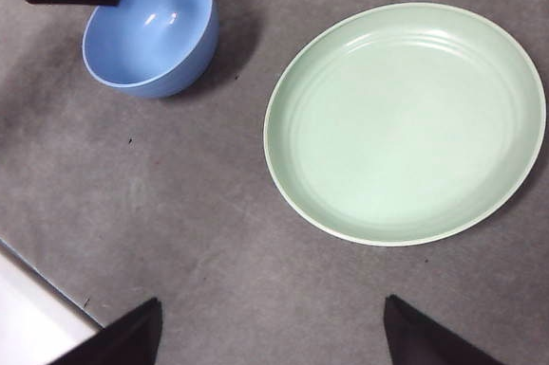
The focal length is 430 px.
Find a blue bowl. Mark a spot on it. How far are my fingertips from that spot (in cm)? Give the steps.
Where the fingertips would meet: at (276, 310), depth: about 12.3 cm
Blue bowl: at (149, 44), depth: about 44.7 cm
Ahead = object depth - fingertip depth = 44.7 - 12.3 = 32.4 cm
Right of the fingertips: about -12.9 cm
Down from the fingertips: about -20.1 cm
Distance = sqrt(ahead^2 + right^2 + down^2) = sqrt(32.4^2 + (-12.9)^2 + (-20.1)^2) = 40.3 cm
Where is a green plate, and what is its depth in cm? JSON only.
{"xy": [405, 119], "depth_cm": 34.1}
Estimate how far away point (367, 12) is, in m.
0.356
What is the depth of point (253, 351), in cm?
32.3
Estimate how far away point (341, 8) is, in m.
0.397
